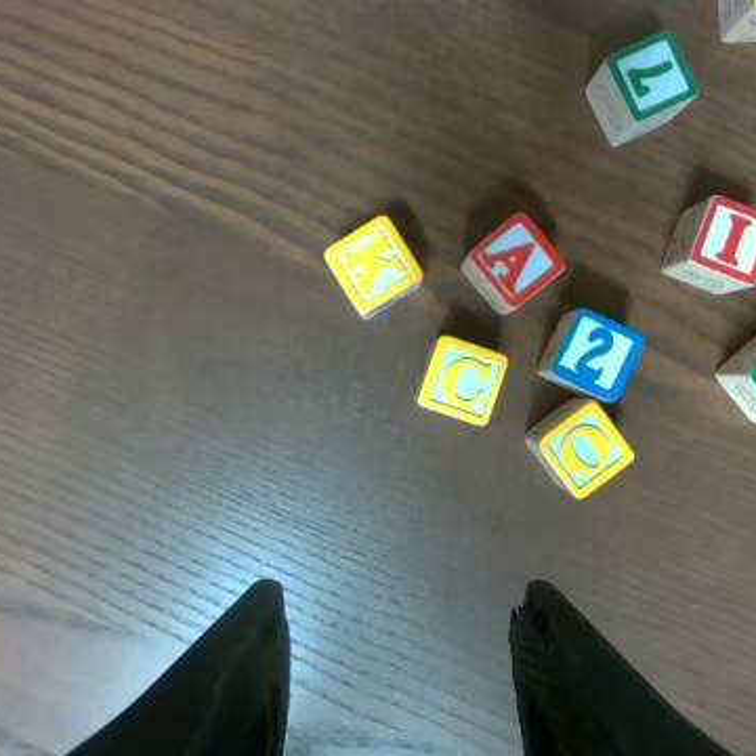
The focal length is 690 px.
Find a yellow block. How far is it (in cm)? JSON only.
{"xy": [379, 274], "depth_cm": 27.3}
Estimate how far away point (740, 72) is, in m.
0.304
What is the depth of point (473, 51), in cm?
30.2
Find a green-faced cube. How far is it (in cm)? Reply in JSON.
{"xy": [645, 87], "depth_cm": 27.3}
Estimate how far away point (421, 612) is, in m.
0.303
